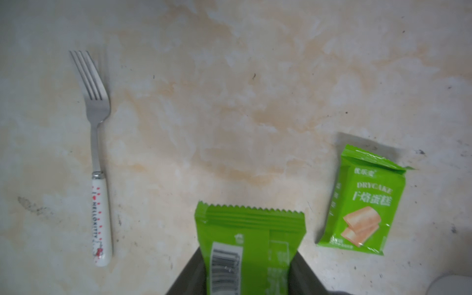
Prompt: How far is the fork near (97, 101) located from the green packet near (369, 187)?
Response: About 0.239 m

Prompt: Need depth of the green packet near (369, 187) from the camera.
Response: About 0.130 m

Prompt: Next: overall length of the green packet near (369, 187).
Response: About 0.076 m

Prompt: Tell me how far into the scene the fork sits, measured from the camera.
Response: About 0.146 m

